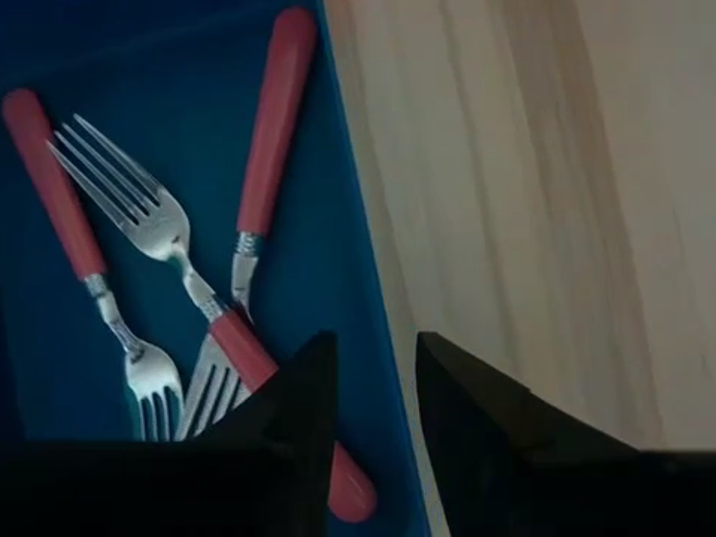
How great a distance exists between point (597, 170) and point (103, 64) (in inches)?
8.44

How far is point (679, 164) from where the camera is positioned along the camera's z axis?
186mm

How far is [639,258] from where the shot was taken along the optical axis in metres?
0.19

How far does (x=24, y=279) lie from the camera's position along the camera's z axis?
21.2cm

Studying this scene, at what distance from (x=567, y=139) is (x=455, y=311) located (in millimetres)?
80

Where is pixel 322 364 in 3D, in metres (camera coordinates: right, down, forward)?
(-0.006, 0.018, 0.088)

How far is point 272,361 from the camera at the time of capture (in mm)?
194

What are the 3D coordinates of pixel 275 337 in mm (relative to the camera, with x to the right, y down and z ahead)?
(-34, 29, 200)

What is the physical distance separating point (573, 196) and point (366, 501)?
14.3 centimetres

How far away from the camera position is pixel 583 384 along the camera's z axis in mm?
186

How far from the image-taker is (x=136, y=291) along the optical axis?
0.21 metres

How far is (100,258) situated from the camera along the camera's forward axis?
0.668 feet

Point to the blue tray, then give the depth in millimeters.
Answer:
[357, 224], 198 millimeters

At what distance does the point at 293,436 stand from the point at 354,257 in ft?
0.46

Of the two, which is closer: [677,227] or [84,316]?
[677,227]

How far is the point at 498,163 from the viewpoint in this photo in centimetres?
19.4
